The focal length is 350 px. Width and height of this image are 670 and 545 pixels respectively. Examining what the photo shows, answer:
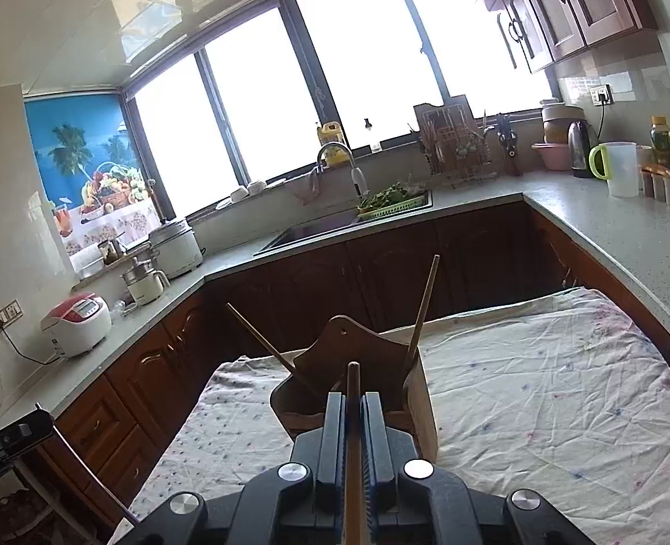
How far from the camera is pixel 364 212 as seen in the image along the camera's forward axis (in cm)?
149.2

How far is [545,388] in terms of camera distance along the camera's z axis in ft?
1.237

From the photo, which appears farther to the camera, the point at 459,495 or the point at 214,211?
the point at 214,211

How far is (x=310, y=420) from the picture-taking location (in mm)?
329

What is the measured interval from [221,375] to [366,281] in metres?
0.835

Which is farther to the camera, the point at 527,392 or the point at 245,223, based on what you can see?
the point at 245,223

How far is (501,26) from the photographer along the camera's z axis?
128.8 centimetres

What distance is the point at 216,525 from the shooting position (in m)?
0.057

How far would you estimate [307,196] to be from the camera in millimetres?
1902

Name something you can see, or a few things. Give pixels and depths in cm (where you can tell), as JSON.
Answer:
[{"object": "rice cooker", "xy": [76, 323], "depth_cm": 107.6}, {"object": "wooden utensil holder", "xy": [359, 377]}, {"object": "sink", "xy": [319, 231]}, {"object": "wooden chopstick", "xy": [353, 491]}, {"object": "cloth-covered table", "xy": [570, 405], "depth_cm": 33.2}, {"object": "counter", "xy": [644, 245], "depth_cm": 49.0}]

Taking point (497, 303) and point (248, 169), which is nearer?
point (497, 303)

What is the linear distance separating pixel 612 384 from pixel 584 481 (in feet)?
0.499

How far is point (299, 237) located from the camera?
184.4cm

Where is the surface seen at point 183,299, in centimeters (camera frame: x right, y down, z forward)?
(-66.9, 10.7, 145.1)

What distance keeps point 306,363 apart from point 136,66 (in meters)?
2.666

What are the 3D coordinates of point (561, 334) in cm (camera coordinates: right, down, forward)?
(35.0, 8.7, 45.6)

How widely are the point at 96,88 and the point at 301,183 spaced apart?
172.4 centimetres

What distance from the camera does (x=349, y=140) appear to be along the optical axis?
1.887 meters
